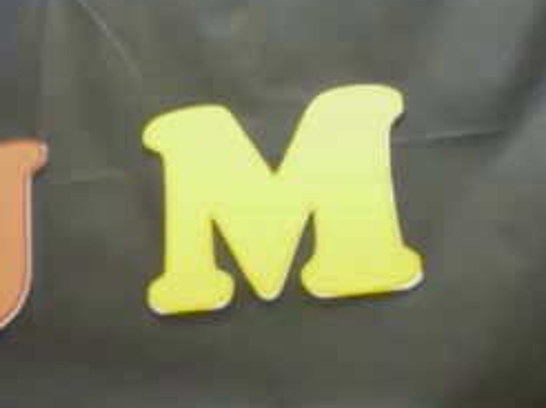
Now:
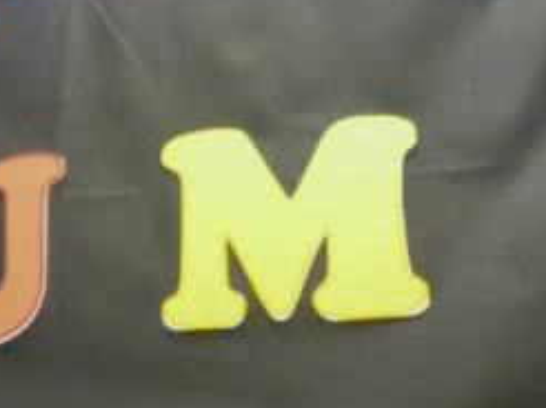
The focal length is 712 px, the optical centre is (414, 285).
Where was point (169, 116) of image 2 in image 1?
[151, 96]
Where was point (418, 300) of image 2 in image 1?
[410, 273]
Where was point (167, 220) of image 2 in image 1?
[151, 202]
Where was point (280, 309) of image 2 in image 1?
[268, 287]
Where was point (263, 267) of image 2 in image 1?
[249, 245]
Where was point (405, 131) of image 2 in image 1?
[391, 101]
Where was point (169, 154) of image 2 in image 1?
[152, 134]
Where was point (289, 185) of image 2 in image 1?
[274, 160]
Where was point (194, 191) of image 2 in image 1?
[177, 171]
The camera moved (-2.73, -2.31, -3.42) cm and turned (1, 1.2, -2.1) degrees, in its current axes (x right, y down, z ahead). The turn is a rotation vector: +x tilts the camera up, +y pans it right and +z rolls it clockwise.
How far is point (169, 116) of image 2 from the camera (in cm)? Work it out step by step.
Match in image 1: (151, 96)
Lens distortion: too large to triangulate
Depth ≈ 91.6 cm
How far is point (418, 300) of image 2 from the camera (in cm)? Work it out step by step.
Match in image 1: (410, 273)
Lens distortion: small
Corrected for the turn = (410, 273) rotated by (-1, -1.2, 2.1) degrees = (395, 285)
Disparity in x = 395 − 418 = -23 px
Pixels from centre = 395 − 414 = -19 px
Depth = (focal length × move right − pixels from centre × move ahead) / disparity = (712 × (-2.73) − (-19) × (-3.42)) / (-23) = (-1943.76 − 64.98) / (-23) = -2008.74 / (-23) = 87.3 cm
